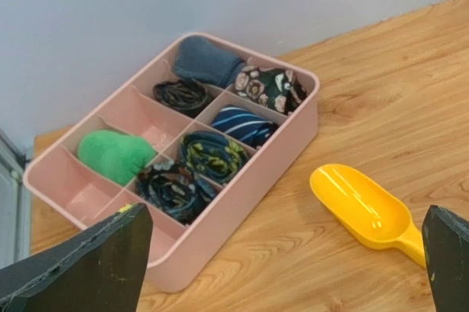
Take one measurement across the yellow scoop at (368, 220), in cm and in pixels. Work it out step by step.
Physical size ≈ 6.2 cm
Edges: (355, 238), (389, 193)
Apparent size = √((389 − 355)² + (238 − 193)²) = 56 px
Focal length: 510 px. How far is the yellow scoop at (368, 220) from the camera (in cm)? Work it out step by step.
Distance = focal length × physical size / apparent size = 510 × 6.2 / 56 = 56.5 cm
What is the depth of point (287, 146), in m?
0.601
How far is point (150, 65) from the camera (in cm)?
67.8
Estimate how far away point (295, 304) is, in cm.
52.1
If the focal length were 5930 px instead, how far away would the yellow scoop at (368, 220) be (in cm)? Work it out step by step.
Distance = focal length × physical size / apparent size = 5930 × 6.2 / 56 = 656.5 cm
